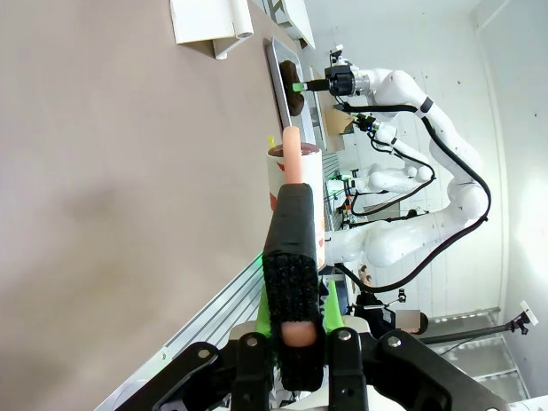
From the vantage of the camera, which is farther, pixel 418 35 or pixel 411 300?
pixel 411 300

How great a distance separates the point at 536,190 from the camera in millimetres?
2480

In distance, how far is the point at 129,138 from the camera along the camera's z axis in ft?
0.99

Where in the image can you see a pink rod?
(290, 154)

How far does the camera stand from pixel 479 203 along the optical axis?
0.77 metres

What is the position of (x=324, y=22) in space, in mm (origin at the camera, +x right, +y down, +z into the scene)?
(647, -2411, 3721)

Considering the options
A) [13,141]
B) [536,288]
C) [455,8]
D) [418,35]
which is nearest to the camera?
[13,141]

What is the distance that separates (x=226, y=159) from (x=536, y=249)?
3529 mm

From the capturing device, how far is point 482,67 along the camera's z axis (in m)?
3.16

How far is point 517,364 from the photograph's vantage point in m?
2.76

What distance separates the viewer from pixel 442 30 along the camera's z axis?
3.24 metres

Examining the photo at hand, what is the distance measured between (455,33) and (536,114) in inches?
63.98

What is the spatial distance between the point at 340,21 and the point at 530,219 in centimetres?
331.1

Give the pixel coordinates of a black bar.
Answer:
(292, 248)

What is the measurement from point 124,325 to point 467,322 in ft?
15.86

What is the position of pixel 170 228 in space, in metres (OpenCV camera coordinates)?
(-0.118, 0.026, 0.353)

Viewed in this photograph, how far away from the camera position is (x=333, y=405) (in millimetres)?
71

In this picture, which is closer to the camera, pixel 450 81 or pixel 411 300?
pixel 450 81

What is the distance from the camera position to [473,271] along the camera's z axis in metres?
3.73
